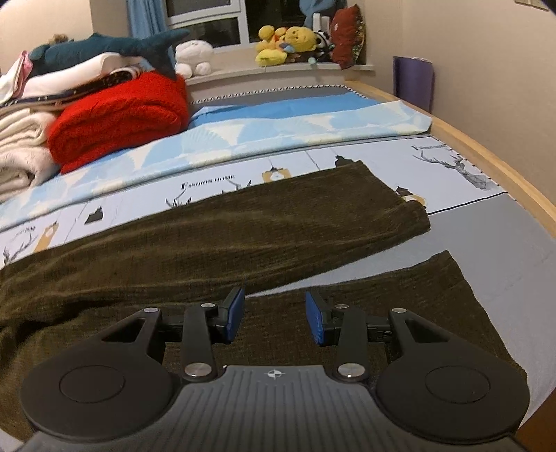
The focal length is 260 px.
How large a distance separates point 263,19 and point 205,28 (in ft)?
1.534

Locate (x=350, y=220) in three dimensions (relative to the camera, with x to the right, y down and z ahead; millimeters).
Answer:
(120, -20, 409)

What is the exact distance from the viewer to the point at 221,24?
5.012 feet

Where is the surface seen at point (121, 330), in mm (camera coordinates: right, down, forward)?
(-52, 33, 72)

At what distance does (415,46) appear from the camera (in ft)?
3.196

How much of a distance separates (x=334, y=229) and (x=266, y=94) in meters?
0.993

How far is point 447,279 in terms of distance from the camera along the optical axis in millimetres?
291

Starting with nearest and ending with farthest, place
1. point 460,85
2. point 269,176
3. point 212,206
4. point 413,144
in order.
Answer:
point 212,206
point 269,176
point 413,144
point 460,85

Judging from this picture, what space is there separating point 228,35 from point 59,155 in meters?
1.627

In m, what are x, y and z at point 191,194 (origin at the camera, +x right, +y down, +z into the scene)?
(-0.179, -0.082, 0.530)

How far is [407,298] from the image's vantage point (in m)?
0.286

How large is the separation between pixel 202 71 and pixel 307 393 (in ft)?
4.691

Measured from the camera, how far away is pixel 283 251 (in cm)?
36.1

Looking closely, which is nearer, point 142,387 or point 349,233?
point 142,387

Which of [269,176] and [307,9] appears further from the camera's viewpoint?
[307,9]

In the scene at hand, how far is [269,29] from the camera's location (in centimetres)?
113.1

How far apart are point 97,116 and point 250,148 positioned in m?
0.559

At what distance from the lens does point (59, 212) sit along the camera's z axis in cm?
55.2

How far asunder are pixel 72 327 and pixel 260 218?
0.351 metres

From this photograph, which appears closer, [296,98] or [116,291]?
[116,291]

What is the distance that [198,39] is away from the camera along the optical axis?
1.584m

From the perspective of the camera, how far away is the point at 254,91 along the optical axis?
1185mm

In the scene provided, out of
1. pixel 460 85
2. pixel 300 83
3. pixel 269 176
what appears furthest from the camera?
pixel 300 83
